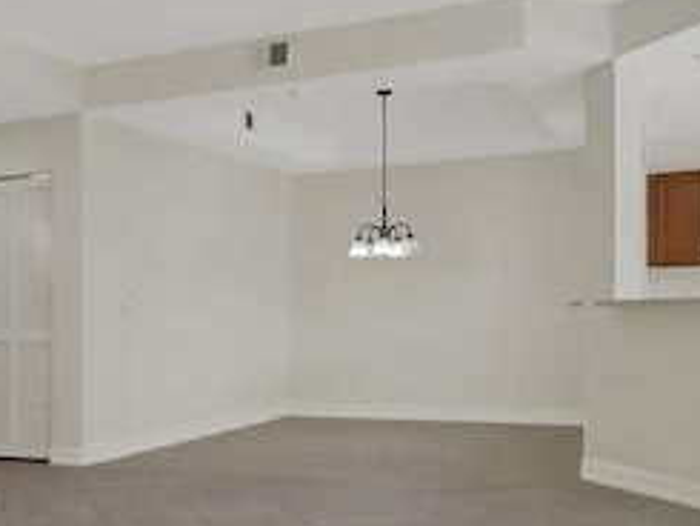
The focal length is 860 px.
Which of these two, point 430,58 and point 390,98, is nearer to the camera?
point 430,58

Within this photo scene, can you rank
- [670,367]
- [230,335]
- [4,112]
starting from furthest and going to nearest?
[230,335]
[4,112]
[670,367]

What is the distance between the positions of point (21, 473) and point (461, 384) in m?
4.64

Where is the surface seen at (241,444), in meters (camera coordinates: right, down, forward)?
(-0.93, 1.55, 7.17)

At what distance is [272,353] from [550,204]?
3189 millimetres

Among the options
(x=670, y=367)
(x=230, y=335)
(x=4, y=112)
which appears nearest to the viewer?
(x=670, y=367)

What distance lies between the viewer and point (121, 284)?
6.68m

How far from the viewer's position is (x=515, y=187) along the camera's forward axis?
892 centimetres

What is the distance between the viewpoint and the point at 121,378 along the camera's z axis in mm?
6628

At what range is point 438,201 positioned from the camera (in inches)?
363

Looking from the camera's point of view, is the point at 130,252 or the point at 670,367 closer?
the point at 670,367

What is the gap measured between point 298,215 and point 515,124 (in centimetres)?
275

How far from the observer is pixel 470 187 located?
909cm

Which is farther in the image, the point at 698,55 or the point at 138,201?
the point at 138,201

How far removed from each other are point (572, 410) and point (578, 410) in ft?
0.18

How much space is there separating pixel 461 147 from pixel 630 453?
4.15 metres

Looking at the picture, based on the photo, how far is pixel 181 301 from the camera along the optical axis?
24.6ft

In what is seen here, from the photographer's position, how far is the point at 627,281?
545cm

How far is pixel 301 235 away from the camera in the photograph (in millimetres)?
9574

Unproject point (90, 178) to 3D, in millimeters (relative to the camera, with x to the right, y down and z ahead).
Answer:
(-1925, -600, 6380)

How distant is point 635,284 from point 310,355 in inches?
182

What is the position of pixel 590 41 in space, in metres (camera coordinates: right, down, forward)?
(1.40, -1.28, 5.39)

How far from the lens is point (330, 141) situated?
29.1 feet
